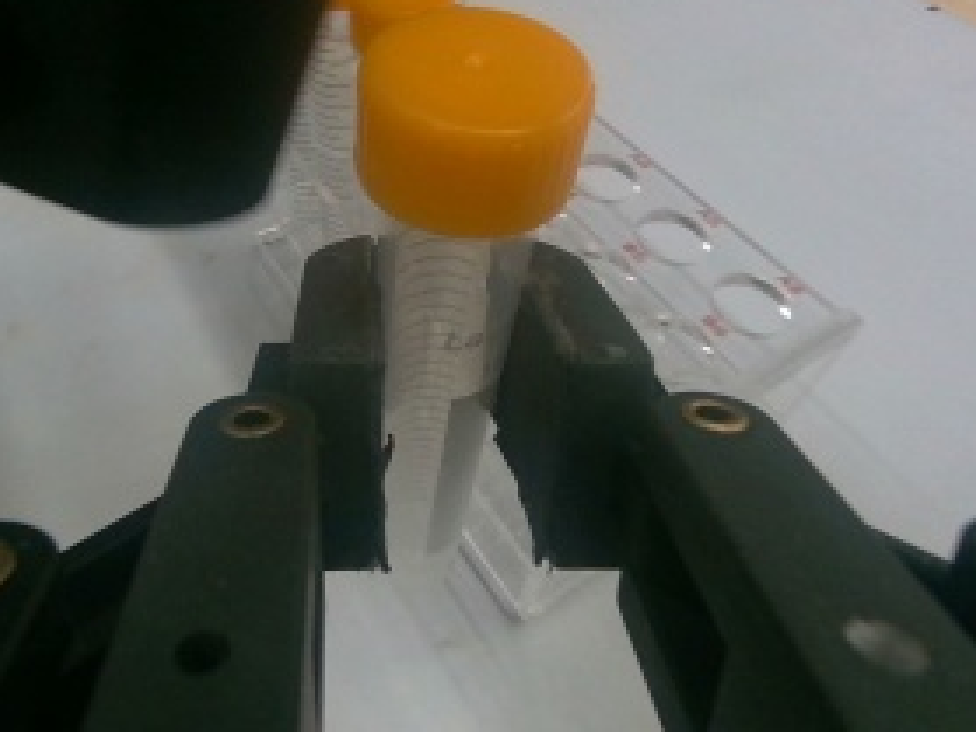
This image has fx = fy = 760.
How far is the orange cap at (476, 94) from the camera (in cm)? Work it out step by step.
True span ~ 1.9 cm
Opposite edges: (469, 237), (481, 10)
Apparent span = sqrt((481 - 469)**2 + (237 - 10)**2) = 227 px
Depth = focal length * true span / apparent span = 760 * 1.9 / 227 = 6.4 cm
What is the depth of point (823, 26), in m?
0.373
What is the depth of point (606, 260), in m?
0.174
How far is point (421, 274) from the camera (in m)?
0.073
